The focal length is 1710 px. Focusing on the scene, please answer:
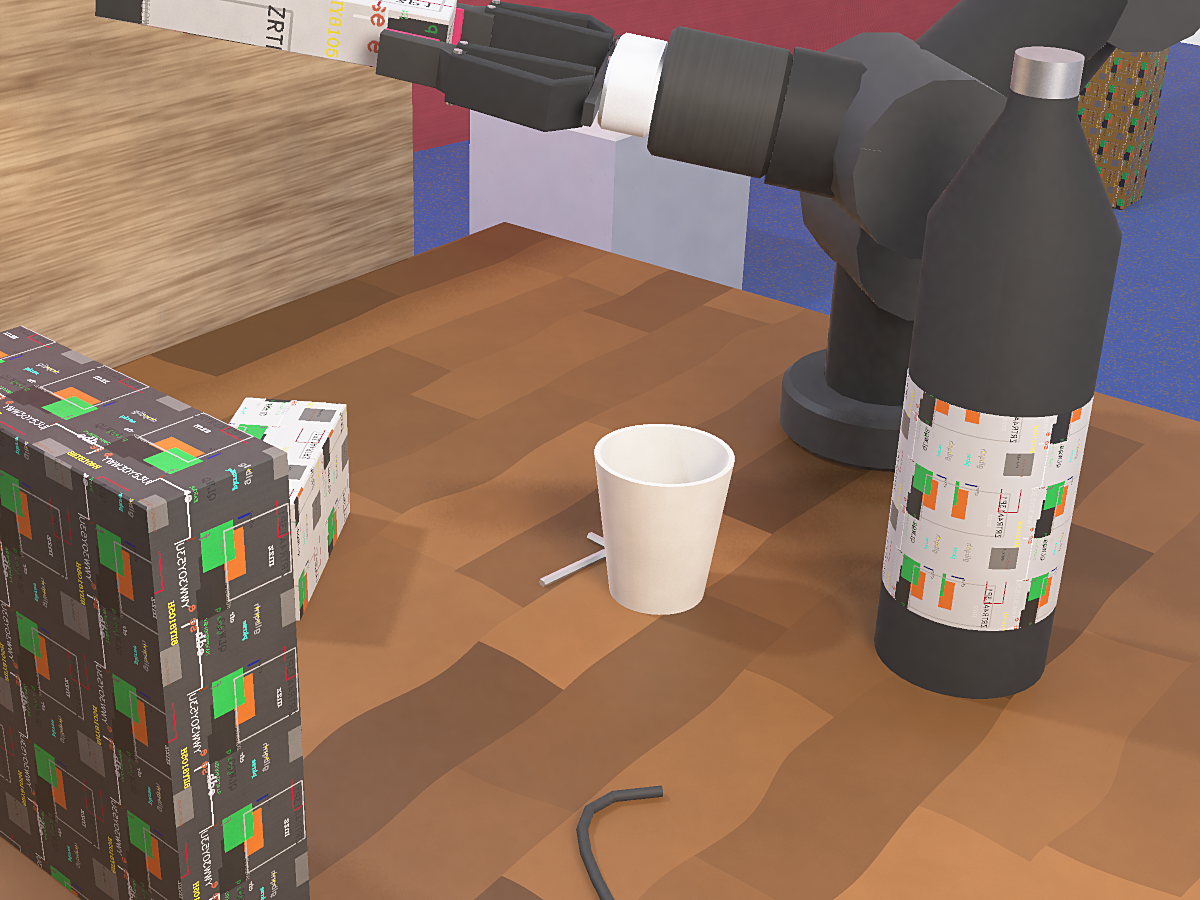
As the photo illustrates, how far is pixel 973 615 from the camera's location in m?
0.832

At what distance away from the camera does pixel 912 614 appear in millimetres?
850

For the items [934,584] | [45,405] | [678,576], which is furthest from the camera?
[678,576]

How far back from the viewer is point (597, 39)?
0.965 meters

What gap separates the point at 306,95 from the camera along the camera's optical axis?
4.623ft

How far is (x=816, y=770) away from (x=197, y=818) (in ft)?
0.979

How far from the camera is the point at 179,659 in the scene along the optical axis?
600 millimetres

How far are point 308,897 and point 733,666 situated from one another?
265mm

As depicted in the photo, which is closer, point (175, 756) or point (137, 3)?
point (175, 756)

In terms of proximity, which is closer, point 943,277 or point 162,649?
point 162,649

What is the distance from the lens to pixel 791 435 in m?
1.103

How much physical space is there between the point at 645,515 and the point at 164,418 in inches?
12.36

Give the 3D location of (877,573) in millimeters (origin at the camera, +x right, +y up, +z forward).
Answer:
(156, -69, 961)

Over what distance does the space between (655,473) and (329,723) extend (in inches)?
9.17

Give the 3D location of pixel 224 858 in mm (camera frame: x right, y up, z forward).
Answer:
(-143, -155, 650)

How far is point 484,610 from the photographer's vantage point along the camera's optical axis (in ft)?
2.990

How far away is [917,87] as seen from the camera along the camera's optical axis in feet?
2.855
